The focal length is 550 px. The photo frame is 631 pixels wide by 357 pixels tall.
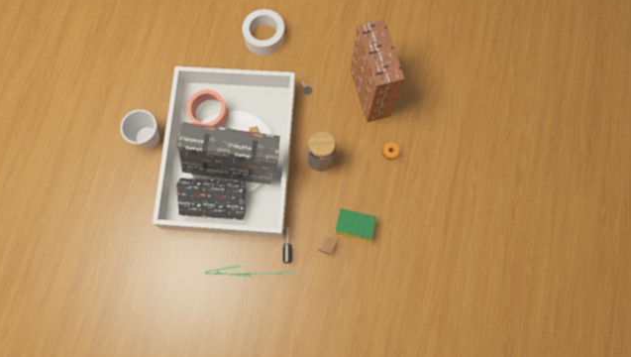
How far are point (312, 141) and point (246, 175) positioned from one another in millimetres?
174

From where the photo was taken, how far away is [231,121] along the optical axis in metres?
1.39

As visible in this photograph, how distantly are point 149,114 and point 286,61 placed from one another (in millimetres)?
385

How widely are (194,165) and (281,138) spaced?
25.0 centimetres

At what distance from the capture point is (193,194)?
128.0 cm

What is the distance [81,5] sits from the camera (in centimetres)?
149.6

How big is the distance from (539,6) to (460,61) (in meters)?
0.27

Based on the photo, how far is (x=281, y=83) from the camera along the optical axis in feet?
4.61

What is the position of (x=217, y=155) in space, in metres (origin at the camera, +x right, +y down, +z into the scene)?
(-0.214, -0.051, 1.183)

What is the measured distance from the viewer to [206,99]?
4.535 ft

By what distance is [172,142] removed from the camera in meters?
1.35

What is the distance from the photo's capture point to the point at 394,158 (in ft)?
4.49

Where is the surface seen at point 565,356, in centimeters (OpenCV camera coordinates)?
(55.2, 39.5, 126.2)

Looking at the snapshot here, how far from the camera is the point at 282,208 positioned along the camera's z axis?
4.163 ft

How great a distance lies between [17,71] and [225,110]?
0.61 metres

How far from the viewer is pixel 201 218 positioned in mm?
1334

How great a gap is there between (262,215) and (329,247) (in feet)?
0.59

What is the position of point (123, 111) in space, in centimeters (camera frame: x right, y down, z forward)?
(-50.3, -17.5, 141.1)
